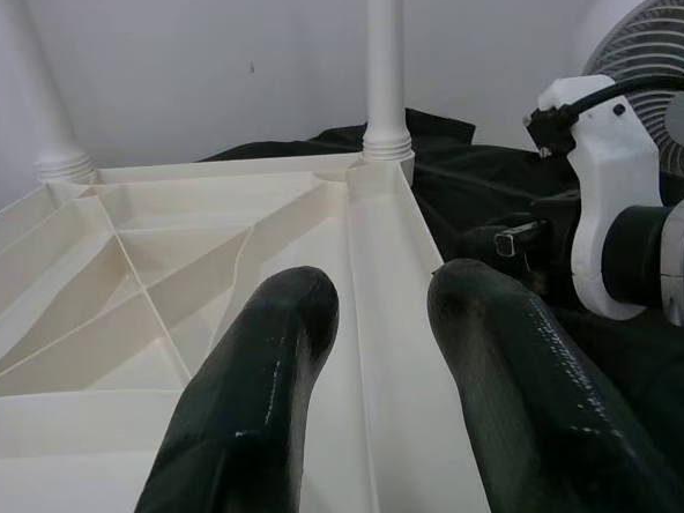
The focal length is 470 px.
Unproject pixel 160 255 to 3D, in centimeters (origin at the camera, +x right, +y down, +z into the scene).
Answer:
(-12.6, -0.1, 32.3)

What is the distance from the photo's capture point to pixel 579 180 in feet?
0.717

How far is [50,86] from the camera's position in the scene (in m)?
0.455

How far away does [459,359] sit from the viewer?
0.084 metres

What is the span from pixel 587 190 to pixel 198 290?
0.706 feet

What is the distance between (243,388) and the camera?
61mm

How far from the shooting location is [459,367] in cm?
8.5

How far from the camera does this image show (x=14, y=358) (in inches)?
9.16

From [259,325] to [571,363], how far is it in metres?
0.045

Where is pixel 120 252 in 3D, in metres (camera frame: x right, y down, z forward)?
(-0.155, -0.003, 0.326)

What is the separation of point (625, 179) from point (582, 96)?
4.4 centimetres

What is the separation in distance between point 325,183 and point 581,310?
21.7 centimetres

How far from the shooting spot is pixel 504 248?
0.796 ft

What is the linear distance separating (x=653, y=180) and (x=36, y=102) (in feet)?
1.695

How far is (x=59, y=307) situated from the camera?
272 millimetres

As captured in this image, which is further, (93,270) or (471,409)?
(93,270)

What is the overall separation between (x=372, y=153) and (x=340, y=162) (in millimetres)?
30

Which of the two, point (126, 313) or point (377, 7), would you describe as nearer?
point (126, 313)

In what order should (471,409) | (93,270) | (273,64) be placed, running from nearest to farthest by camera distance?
1. (471,409)
2. (93,270)
3. (273,64)

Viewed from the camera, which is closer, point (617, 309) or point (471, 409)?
point (471, 409)

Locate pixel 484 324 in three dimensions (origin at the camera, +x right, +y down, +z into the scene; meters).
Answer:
(0.023, 0.011, 0.074)

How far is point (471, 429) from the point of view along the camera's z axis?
0.081 m

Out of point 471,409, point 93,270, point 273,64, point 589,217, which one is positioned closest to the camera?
point 471,409
